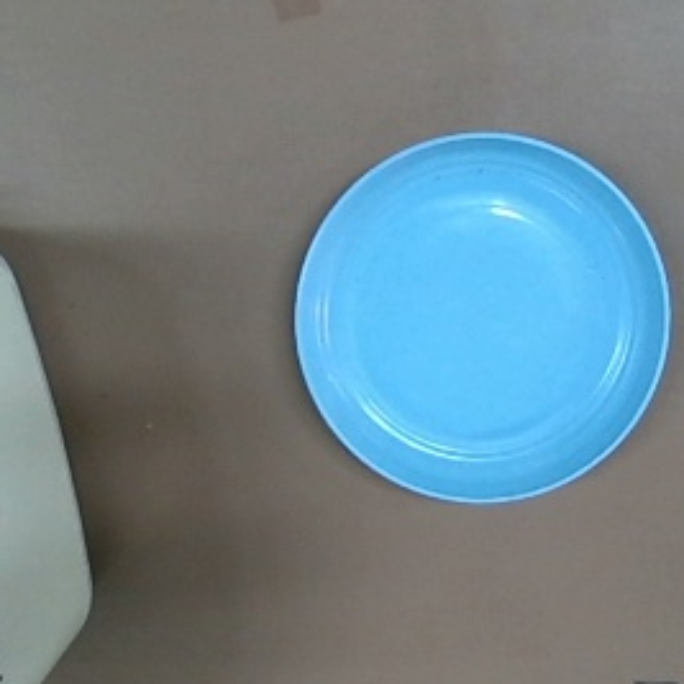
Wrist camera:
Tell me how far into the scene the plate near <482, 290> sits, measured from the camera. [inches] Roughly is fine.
21 in, roughly.
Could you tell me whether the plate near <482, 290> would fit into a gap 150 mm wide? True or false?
false
